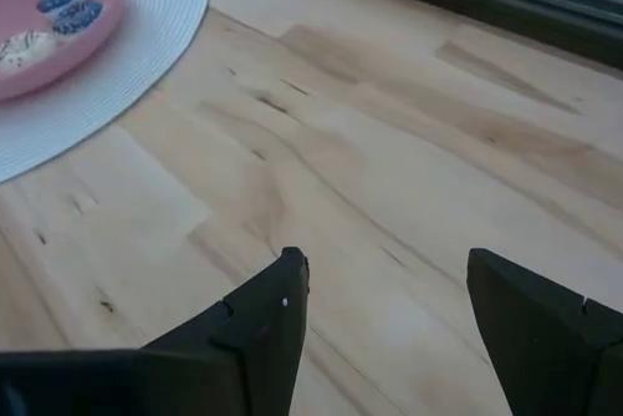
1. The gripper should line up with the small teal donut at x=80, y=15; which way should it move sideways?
left
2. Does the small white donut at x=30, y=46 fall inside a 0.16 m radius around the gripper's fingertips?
no
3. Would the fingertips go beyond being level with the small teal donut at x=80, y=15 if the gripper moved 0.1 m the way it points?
no
